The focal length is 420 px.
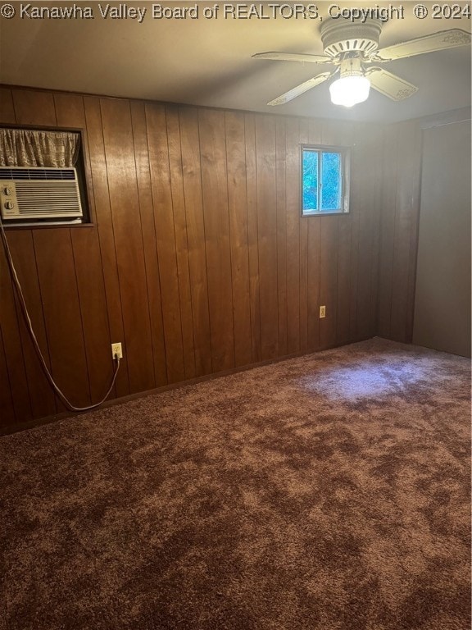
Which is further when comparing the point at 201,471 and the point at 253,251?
the point at 253,251

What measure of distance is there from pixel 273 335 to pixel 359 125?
2168 millimetres

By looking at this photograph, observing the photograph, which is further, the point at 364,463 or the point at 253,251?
the point at 253,251

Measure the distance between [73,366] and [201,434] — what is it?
1042 millimetres

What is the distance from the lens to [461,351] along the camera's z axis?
3902mm

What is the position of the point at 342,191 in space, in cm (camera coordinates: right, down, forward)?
(104, -121, 411)

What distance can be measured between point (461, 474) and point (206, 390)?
6.07 ft

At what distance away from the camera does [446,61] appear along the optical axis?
7.57ft

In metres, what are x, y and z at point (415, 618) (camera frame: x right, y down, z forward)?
(0.61, 1.02, 1.42)

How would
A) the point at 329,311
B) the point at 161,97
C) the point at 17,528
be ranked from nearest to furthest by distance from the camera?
the point at 17,528 → the point at 161,97 → the point at 329,311

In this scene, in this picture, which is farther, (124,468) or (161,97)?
(161,97)

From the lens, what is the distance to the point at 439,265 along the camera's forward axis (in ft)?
13.0

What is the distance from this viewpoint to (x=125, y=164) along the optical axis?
9.55 ft

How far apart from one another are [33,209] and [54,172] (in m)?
0.28

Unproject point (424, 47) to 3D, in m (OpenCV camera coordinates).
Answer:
(0.75, -1.06, 1.67)

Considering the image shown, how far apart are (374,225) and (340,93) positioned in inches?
100

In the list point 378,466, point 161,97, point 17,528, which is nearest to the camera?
point 17,528

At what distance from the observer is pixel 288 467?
2.27 m

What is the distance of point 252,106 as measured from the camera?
3.17 meters

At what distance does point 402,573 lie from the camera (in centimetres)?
159

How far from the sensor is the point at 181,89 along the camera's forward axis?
2684 mm

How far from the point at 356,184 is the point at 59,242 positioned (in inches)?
111

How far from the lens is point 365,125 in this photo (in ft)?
13.3
